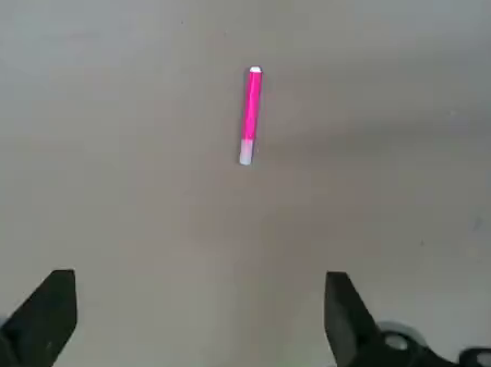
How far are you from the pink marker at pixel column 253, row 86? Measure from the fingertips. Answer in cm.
41.8
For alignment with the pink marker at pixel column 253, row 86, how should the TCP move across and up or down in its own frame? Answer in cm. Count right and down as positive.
[3.8, -7.1]
